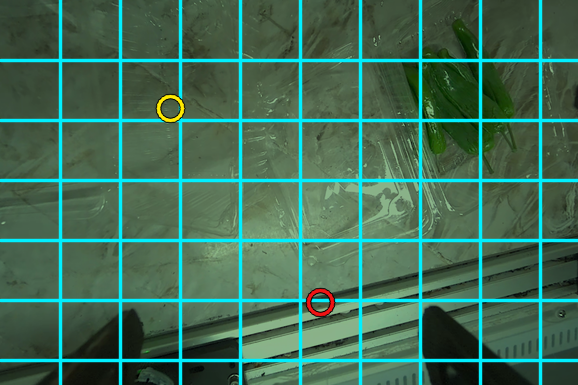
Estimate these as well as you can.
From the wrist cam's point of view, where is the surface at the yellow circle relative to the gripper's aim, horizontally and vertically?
Left: 10.2 cm, up: 1.0 cm.

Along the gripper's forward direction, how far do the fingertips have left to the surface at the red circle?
14.5 cm.

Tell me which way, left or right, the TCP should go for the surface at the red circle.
Right.

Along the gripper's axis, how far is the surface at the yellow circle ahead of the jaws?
19.0 cm.

